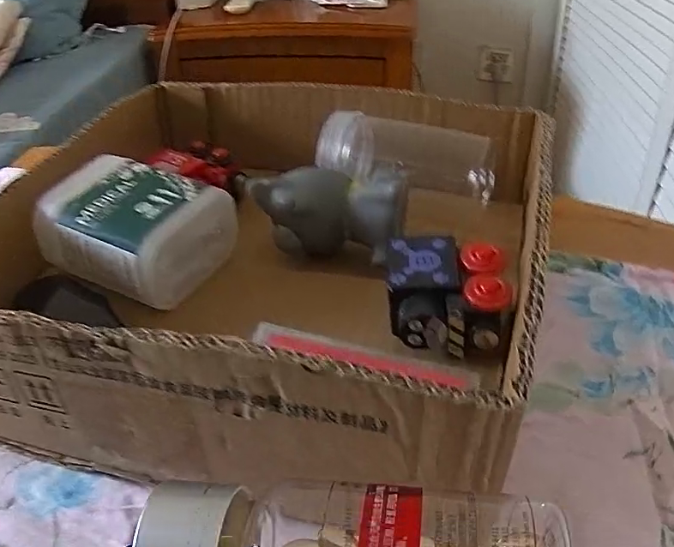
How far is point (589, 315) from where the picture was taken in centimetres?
31.0

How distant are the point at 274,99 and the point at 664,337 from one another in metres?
0.265

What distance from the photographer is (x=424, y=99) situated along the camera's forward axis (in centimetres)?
36.8

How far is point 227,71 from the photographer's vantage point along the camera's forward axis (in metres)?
1.122

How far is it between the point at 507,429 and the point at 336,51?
1.021 metres

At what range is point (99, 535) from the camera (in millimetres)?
212

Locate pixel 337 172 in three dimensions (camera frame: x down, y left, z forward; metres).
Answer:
(-0.050, 0.000, 0.317)

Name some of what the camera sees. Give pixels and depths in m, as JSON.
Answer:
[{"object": "cardboard box", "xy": [230, 415], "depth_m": 0.188}]

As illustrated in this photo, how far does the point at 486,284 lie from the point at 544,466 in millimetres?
76

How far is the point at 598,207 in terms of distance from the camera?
1.343 ft

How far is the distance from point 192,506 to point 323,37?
106.1cm

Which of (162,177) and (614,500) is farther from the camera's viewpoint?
(162,177)

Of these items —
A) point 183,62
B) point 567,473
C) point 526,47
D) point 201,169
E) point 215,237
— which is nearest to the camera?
point 567,473

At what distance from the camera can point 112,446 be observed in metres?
0.218

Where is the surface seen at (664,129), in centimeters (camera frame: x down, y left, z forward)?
(-18.9, -38.4, 68.5)

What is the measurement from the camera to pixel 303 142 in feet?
1.318

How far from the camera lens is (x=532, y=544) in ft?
0.349

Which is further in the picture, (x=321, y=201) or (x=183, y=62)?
(x=183, y=62)
